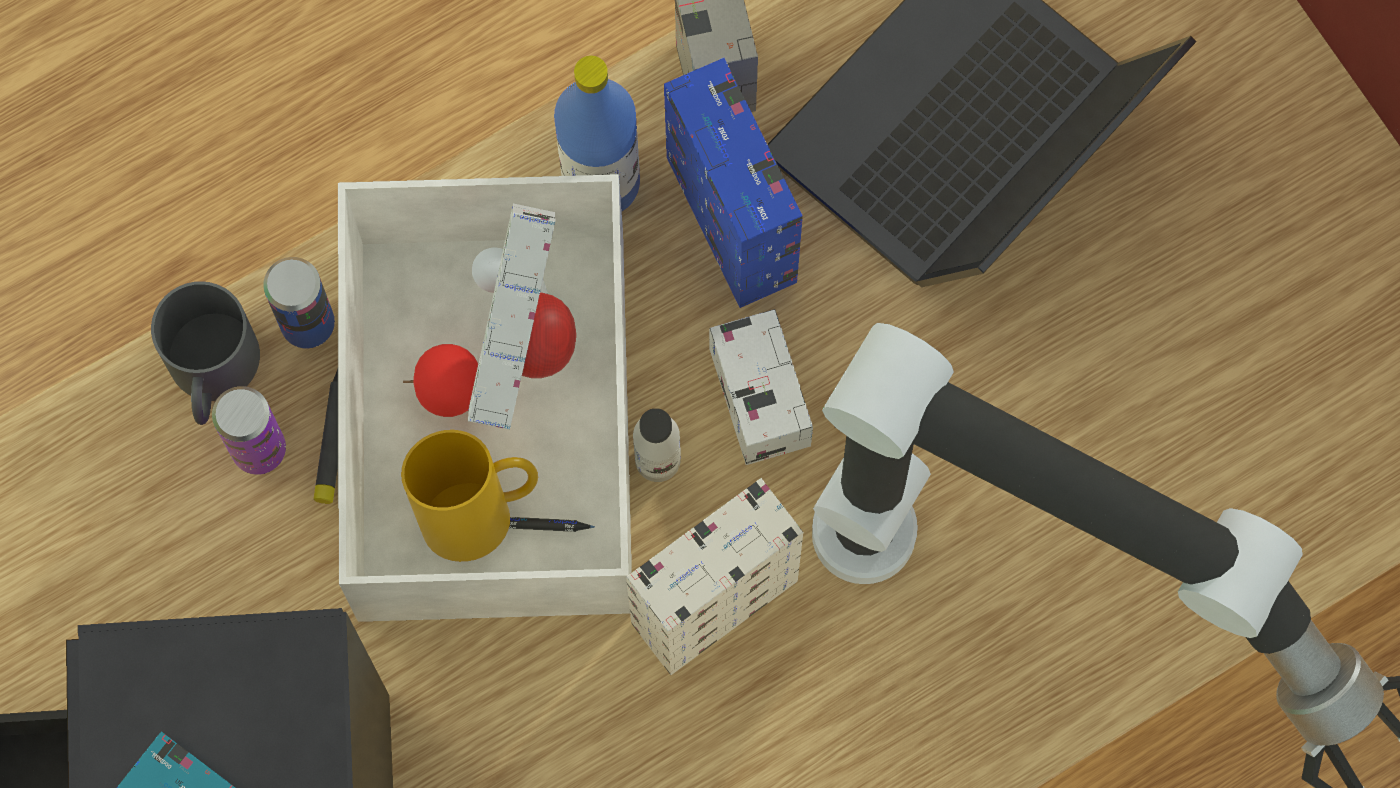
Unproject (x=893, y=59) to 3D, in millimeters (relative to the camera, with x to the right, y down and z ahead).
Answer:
(191, -330, 3323)

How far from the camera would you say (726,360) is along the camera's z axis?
317.8 cm

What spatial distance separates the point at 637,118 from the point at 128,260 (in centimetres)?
86.2

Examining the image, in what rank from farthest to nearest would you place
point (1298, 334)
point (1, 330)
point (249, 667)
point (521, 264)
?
point (1, 330), point (1298, 334), point (521, 264), point (249, 667)

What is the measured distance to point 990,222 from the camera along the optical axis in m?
3.197

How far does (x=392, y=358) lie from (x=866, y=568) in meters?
0.502

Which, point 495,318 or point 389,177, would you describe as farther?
point 389,177

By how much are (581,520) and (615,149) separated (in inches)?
14.20

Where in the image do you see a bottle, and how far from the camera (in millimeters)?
(598,128), 3087 millimeters

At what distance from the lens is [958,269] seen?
123.83 inches

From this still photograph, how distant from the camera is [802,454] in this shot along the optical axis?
323.0 centimetres

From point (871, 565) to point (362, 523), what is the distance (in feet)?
1.586

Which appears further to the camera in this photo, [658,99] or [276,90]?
[276,90]

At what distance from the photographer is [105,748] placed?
2763 millimetres

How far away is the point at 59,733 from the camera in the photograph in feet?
10.338

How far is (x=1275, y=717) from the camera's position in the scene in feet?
12.397

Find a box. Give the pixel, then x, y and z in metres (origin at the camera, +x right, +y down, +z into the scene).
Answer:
[718,40], at (0.017, -0.334, 3.181)

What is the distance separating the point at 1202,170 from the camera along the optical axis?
130.08 inches

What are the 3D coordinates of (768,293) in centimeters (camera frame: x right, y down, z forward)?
(6.6, -9.7, 326.4)
